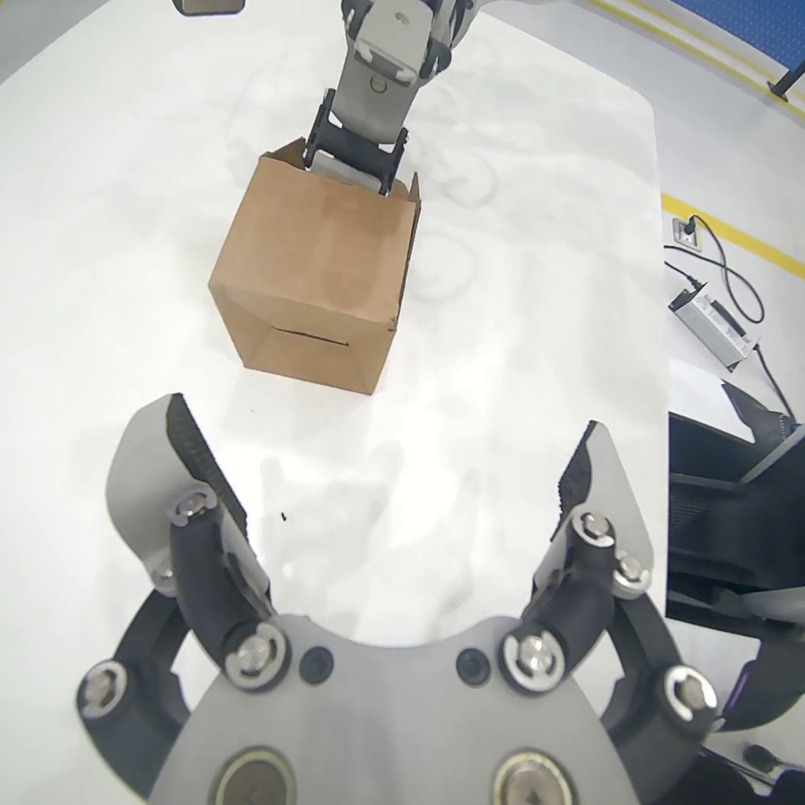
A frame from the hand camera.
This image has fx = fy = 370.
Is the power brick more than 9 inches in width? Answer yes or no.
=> No
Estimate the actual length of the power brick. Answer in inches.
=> 11.4 inches
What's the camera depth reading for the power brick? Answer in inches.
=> 45.0 inches
